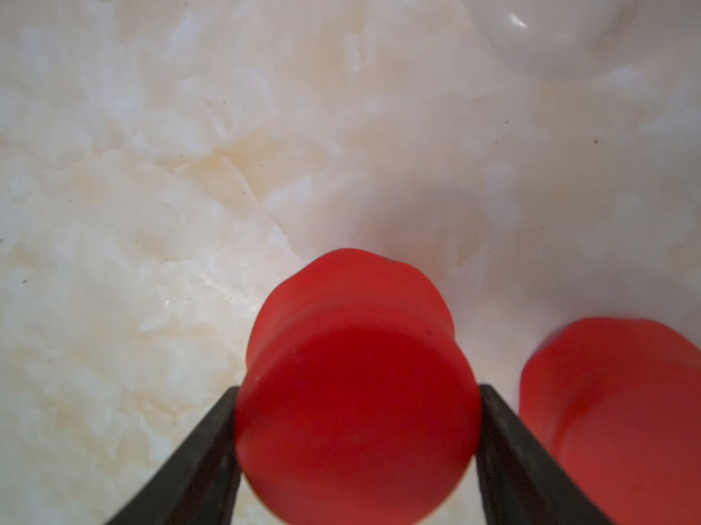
<question>What's the left/right, up/down, in/out move that gets the jaws onto the emptied jar? Give it in inches.</question>
<answer>right by 3.0 in; up by 3.9 in; forward by 3.1 in</answer>
<question>Tell me whether the red lid at x=663, y=440 sits left of the fingers.</question>
<answer>no</answer>
<question>The red lid at x=663, y=440 - up or down from the tool axis in the wrist image?</question>
<answer>down</answer>
